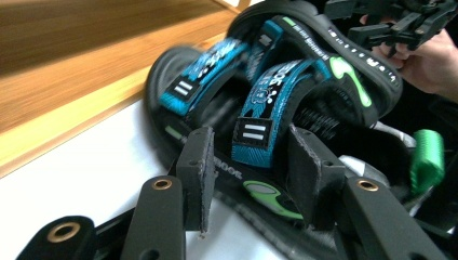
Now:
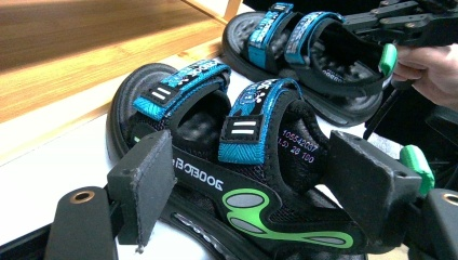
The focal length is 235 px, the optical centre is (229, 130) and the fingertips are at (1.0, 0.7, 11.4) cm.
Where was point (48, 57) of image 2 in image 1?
[85, 49]
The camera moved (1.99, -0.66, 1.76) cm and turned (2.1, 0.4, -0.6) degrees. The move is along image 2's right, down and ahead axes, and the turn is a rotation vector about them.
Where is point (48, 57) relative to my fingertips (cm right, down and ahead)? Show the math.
In image 1: (85, 49)
Lens distortion: small
With the camera's turn undone = (85, 49) rotated by (-2.1, -0.4, 0.6) degrees = (85, 57)
Parallax in x = 85 − 48 = 37 px
Pixels from centre = 85 − 229 = -144 px
Depth = (focal length × move right − pixels from centre × move ahead) / parallax = (235 × 1.99 − (-144) × 1.76) / 37 = (467.65 − (-253.44)) / 37 = 721.09 / 37 = 19.5 cm
Right of the camera ≈ -15.2 cm
Down from the camera ≈ -6.0 cm
From the fingertips = (right, down, depth) − fingertips = (-15.2, -6.0, 19.5) − (1.0, 0.7, 11.4) = (-16.2, -6.7, 8.1) cm
Between the fingers? no
